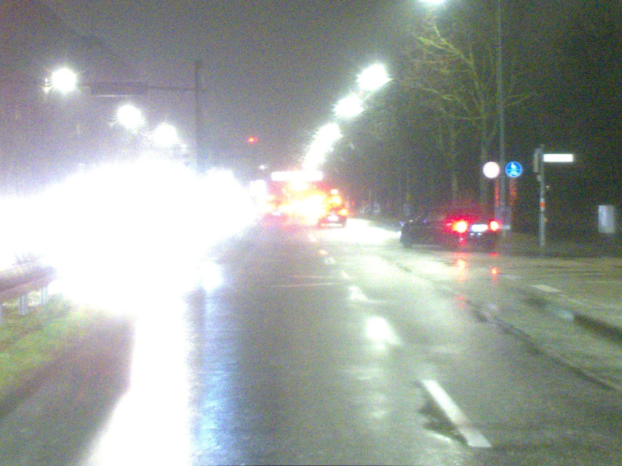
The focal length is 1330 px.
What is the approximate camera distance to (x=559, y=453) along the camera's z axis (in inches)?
332

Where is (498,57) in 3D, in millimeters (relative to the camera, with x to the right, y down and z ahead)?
(8177, -7629, 58132)

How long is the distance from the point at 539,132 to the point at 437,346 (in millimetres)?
39113

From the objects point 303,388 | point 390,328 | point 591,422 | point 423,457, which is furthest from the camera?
point 390,328

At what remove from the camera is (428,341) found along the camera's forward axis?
14.7 metres

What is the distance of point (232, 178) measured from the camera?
139ft

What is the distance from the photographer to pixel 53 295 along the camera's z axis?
16.3 meters

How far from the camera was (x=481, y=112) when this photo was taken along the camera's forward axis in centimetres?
5761

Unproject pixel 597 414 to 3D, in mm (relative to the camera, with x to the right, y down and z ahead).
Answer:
(2150, 1351, 10006)

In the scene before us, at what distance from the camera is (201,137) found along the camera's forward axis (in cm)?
4219

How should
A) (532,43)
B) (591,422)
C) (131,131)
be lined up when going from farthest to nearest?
(532,43) → (131,131) → (591,422)

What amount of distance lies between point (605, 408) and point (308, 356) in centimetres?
393

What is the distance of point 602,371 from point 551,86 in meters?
43.6

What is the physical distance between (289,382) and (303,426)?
2.38m

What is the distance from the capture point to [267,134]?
4229 cm

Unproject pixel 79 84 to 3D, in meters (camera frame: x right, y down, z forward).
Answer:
(-7.89, -5.02, 45.36)

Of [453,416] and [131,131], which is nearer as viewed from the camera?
[453,416]

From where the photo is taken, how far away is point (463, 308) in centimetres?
1931

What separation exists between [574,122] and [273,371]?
115 ft

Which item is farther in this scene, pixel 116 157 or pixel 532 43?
pixel 532 43

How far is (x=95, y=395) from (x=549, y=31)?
50515 millimetres

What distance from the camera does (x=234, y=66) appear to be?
4204 cm

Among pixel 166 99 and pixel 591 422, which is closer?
pixel 591 422
